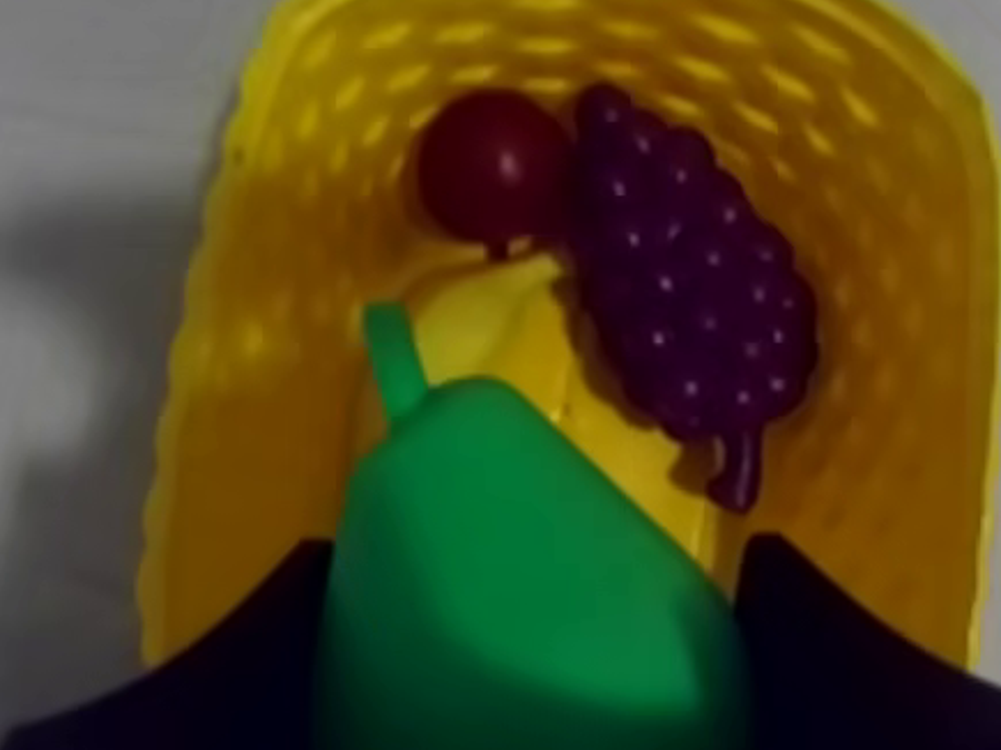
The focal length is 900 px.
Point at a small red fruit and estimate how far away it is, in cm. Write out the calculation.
Position in the image: (495, 164)
Endpoints: (492, 90), (492, 256)
Size in the image = 256 - 90 = 166 px
Real size: about 5.4 cm
Depth = focal length * real size / size in the image = 900 * 5.4 / 166 = 29.3 cm
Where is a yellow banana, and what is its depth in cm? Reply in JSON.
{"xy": [495, 327], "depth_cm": 28.4}
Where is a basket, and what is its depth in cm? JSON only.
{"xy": [942, 201], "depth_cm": 21.5}
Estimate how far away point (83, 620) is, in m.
0.28
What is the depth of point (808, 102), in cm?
24.8
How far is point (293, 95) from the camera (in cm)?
21.3
